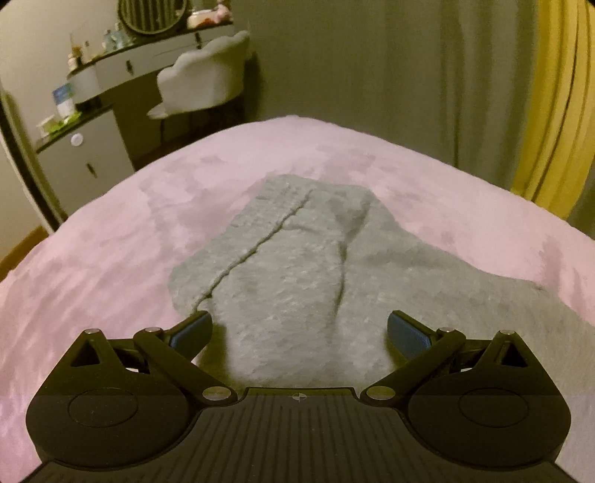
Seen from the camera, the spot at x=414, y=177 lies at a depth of 35.3 centimetres.
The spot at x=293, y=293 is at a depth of 16.1 centimetres.
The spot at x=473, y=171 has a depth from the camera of 90.3 centimetres.
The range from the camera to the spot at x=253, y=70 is 121.0 centimetres.
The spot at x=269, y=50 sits 108.2 centimetres from the camera.
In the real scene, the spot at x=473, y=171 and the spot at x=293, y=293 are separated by 105.8 centimetres, point to point.
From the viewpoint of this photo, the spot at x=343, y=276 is 19.0 centimetres away.
